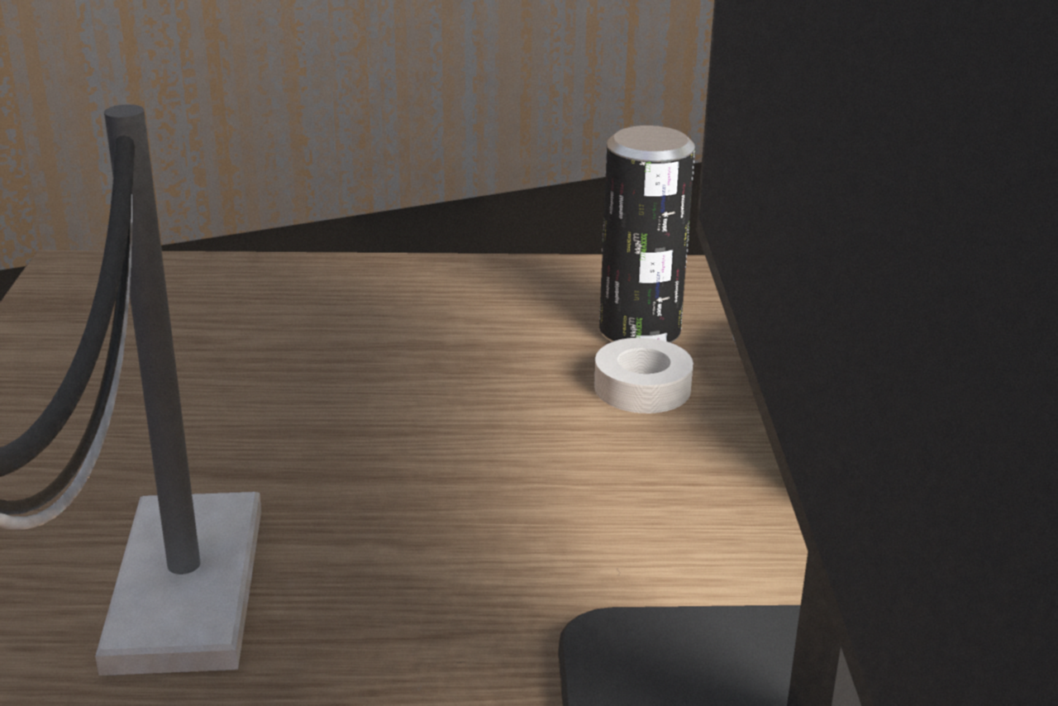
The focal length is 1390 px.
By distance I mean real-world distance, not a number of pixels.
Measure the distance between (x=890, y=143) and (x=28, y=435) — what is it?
0.855 feet

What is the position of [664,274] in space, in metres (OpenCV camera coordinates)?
(0.084, -0.049, 0.858)

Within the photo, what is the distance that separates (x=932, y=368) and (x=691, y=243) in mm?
2780

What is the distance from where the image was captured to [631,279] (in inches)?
33.82

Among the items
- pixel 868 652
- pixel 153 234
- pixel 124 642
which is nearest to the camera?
pixel 868 652

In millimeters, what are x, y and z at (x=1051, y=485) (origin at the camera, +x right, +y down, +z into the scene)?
(106, 27, 283)

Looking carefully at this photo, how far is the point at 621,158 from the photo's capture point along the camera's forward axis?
2.714 ft

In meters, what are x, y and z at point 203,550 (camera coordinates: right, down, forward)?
(-0.157, 0.095, 0.673)

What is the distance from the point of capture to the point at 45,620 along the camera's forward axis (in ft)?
2.129

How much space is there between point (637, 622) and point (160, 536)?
0.236 meters

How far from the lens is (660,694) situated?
0.596 m

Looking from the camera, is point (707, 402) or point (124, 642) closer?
point (124, 642)

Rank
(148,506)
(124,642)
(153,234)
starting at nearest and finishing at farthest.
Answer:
(153,234), (124,642), (148,506)

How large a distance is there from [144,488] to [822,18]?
45.0cm

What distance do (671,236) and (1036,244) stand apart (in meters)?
0.560

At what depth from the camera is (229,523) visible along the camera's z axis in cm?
69.2

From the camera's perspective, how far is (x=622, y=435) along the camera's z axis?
797 millimetres

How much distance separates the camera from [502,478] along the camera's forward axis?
2.485 ft

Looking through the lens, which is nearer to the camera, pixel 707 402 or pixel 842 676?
pixel 842 676

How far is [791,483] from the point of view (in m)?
0.520

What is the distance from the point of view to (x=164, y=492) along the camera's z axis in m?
0.634

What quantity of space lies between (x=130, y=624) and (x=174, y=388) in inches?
4.29
